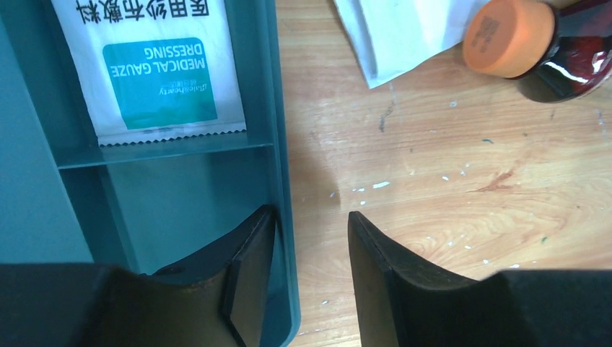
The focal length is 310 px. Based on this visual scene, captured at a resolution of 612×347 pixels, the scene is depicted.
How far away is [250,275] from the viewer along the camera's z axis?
0.10m

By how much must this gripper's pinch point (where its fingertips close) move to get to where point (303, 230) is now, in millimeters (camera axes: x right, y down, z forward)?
(-4, 9, 14)

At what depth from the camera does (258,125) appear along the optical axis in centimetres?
13.4

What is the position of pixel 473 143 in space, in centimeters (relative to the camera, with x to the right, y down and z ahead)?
(8.8, -1.8, 16.7)

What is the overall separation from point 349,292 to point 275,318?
4.8 cm

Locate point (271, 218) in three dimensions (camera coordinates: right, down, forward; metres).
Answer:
(-0.018, 0.019, 0.140)

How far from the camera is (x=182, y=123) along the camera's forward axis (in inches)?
5.04

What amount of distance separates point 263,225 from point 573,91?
5.32 inches

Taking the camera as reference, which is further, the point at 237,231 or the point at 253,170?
the point at 253,170

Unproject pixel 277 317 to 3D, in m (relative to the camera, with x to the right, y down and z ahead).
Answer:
(-0.018, 0.074, 0.163)

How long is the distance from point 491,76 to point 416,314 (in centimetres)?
14.5

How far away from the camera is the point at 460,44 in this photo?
0.15 meters

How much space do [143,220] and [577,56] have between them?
193 millimetres

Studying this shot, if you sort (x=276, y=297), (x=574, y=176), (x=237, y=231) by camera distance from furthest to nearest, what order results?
(x=574, y=176) > (x=276, y=297) > (x=237, y=231)

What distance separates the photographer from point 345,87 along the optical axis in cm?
14.1

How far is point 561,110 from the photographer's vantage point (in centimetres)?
17.2

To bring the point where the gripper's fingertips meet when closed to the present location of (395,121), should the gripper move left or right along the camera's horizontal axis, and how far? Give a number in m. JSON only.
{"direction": "right", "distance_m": 0.042}

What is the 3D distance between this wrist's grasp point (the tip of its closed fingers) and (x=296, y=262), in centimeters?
3.6

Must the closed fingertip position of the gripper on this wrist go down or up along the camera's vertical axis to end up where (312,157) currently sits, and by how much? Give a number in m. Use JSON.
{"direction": "up", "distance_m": 0.028}

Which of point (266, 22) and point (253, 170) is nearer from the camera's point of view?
point (266, 22)

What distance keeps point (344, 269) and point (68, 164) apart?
0.458 ft

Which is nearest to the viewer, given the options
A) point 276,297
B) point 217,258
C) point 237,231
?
point 217,258

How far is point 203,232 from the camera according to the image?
152 mm

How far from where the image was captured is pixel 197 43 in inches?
4.67

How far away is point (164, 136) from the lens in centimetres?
12.8

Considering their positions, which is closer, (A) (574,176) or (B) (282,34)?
(B) (282,34)

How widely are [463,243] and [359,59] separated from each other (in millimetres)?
131
